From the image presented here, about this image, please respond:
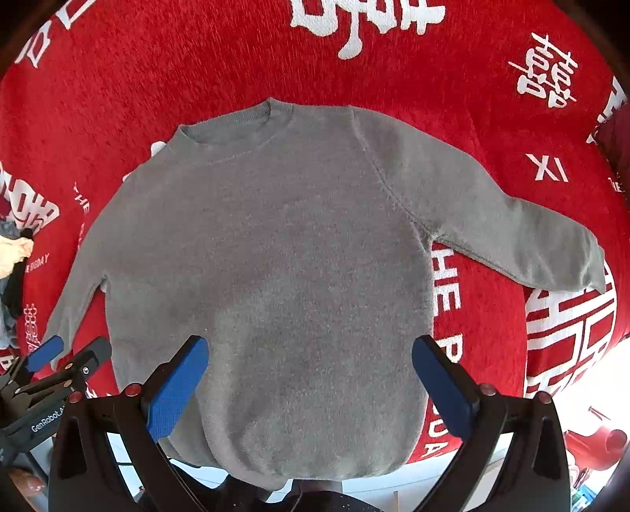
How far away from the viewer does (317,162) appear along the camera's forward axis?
257 millimetres

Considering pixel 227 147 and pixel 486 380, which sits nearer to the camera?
pixel 486 380

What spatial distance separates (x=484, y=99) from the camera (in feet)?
0.757

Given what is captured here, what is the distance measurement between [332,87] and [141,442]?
1.202ft

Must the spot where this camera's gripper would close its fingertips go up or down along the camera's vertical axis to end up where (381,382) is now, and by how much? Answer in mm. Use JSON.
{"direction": "down", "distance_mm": 71}

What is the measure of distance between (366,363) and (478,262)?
16.1cm

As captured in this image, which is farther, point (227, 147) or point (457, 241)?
point (227, 147)

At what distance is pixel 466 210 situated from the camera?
0.735 ft

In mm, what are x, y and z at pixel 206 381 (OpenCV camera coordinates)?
(-108, 119, 218)

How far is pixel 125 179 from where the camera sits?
1.005 feet

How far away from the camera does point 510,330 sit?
0.674 feet

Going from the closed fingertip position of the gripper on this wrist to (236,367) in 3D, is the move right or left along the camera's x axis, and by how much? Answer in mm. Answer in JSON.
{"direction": "left", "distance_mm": 73}

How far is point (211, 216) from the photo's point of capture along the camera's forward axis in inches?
10.22

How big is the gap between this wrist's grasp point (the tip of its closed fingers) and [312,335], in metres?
0.093

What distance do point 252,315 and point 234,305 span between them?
0.85 inches

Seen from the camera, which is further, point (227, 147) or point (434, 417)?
point (227, 147)

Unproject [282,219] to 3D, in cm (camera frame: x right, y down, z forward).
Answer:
(-2.8, -5.0, 24.5)

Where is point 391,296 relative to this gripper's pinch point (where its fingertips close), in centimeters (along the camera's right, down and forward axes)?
(7.5, -1.0, 8.5)

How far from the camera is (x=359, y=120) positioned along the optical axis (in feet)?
0.851

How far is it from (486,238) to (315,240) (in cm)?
19.2

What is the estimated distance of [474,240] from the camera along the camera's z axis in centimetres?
21.5

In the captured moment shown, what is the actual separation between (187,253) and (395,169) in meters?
0.251

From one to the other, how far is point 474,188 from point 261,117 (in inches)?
11.50

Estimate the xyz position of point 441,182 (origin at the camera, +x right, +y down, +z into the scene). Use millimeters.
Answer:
(150, -98, 233)

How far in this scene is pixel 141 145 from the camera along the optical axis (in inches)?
11.24
